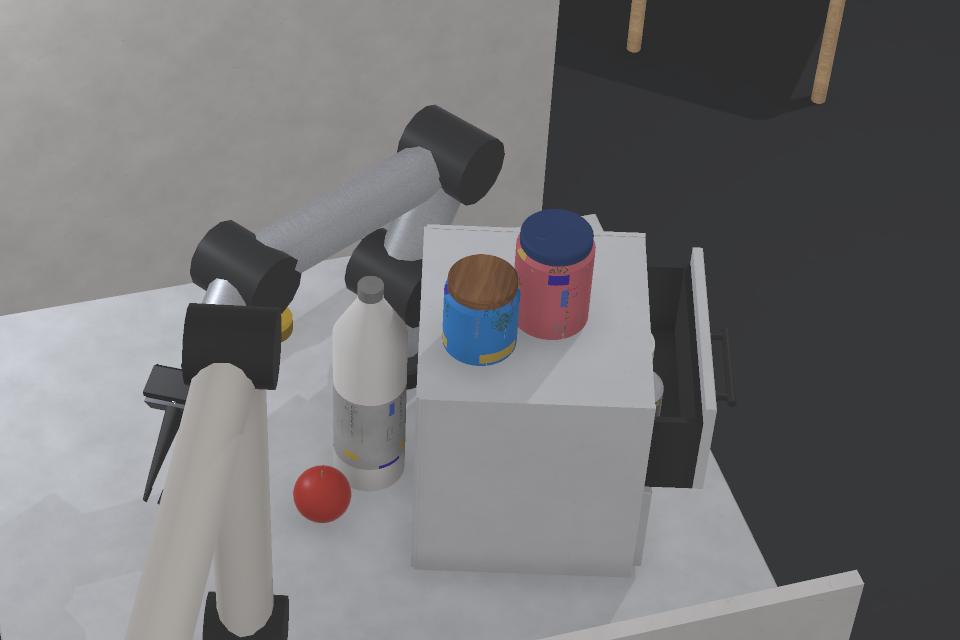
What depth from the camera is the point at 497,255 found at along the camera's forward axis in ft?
8.214

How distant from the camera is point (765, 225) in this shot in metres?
3.910

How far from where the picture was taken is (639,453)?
2.396 metres

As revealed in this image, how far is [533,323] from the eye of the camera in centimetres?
239.0

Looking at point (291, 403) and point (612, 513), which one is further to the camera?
point (291, 403)

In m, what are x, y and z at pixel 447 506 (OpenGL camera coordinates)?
(-0.037, -0.214, -2.466)

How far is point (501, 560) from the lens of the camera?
99.79 inches

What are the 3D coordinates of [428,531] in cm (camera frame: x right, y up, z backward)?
(-6.0, -24.6, -249.8)

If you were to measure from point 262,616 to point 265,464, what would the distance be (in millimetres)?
221

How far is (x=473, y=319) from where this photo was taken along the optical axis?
7.608 ft

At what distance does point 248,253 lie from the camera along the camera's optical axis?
253.5 cm

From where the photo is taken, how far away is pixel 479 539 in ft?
8.226

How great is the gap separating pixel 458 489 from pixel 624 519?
0.649 ft

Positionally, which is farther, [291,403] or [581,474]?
[291,403]

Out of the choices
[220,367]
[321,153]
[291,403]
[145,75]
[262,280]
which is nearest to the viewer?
[220,367]

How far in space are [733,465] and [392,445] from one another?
3.451 ft

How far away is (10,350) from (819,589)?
3.623 ft
